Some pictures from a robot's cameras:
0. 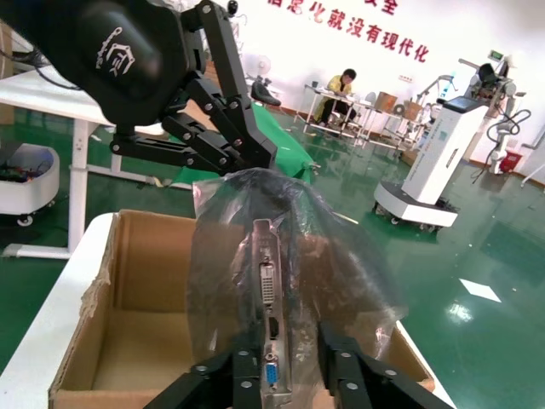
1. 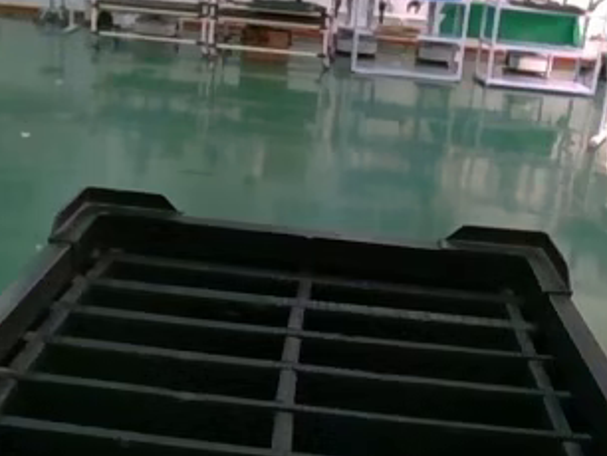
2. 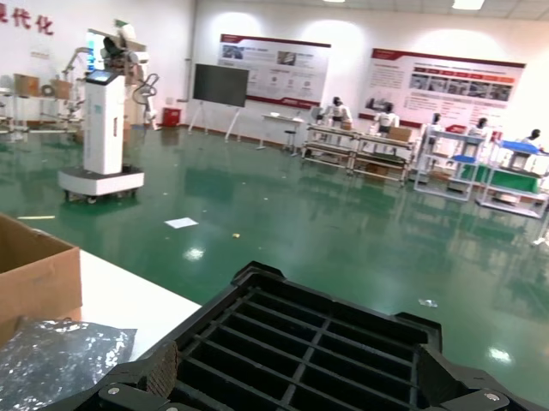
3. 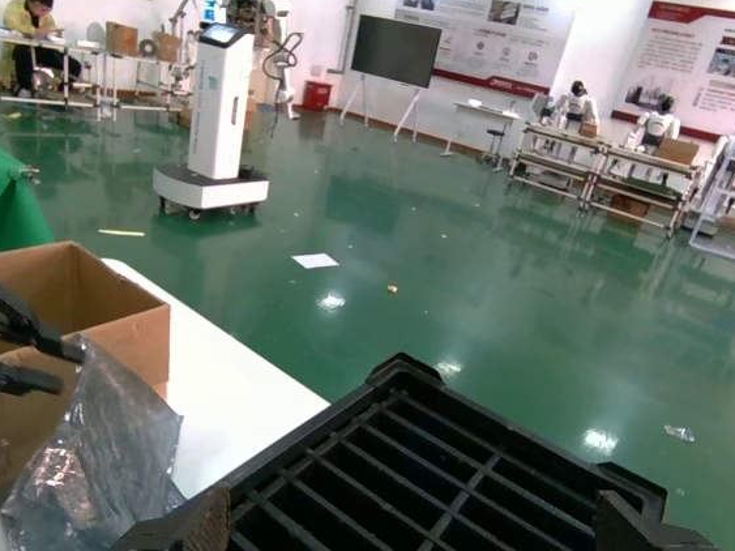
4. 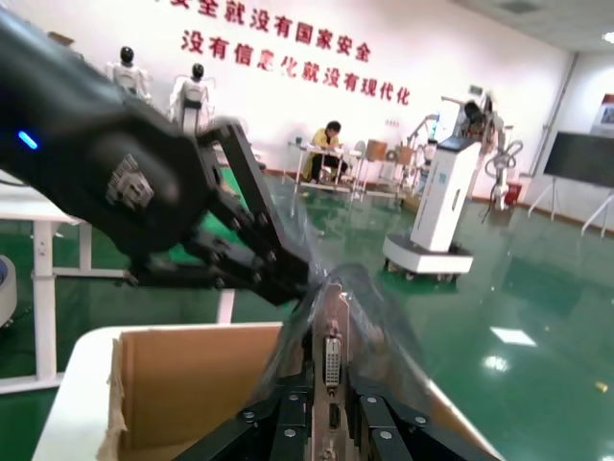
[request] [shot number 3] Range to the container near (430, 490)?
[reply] 0.53 m
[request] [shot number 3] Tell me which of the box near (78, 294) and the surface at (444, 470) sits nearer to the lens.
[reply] the surface at (444, 470)
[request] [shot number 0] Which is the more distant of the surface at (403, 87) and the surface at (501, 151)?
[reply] the surface at (403, 87)
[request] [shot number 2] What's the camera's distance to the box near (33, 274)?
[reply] 0.51 m
